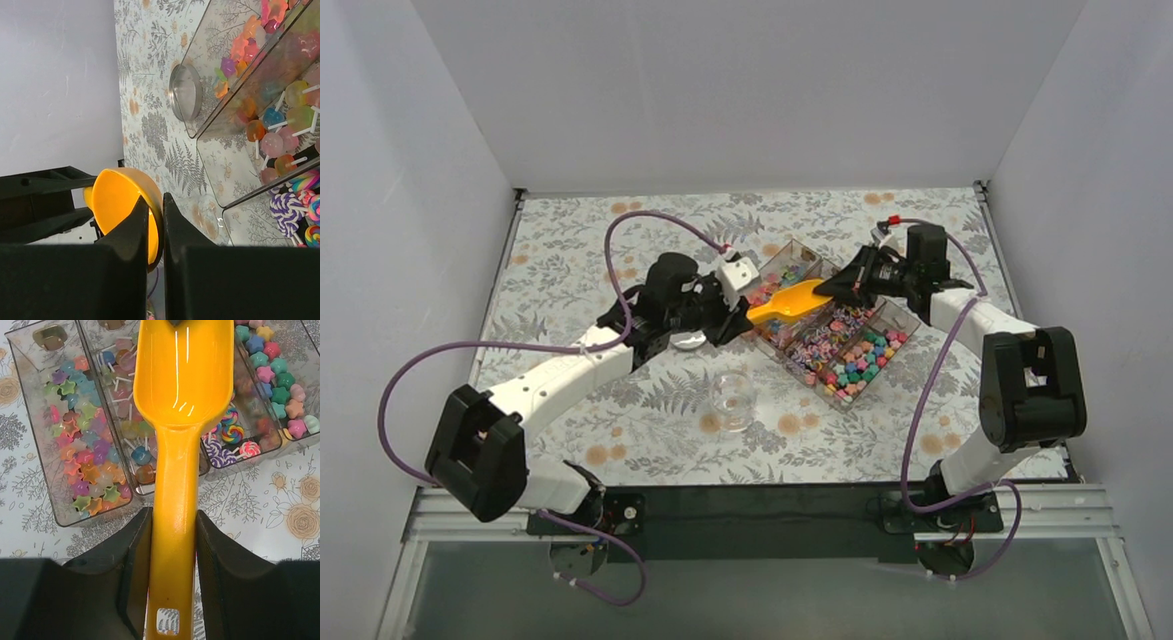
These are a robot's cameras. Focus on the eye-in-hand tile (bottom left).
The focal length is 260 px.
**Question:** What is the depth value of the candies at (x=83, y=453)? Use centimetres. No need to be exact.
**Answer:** Around 32 centimetres.

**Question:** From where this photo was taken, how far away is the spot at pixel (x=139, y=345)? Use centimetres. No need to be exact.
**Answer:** It's 17 centimetres away.

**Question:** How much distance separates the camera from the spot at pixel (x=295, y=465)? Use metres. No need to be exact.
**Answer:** It's about 0.31 metres away.

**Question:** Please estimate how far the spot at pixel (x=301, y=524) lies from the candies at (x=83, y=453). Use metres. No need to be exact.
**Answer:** They're about 0.27 metres apart.

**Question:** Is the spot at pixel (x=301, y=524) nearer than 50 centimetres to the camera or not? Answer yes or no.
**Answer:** yes

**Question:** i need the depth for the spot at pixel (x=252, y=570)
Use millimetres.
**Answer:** Roughly 66 millimetres.

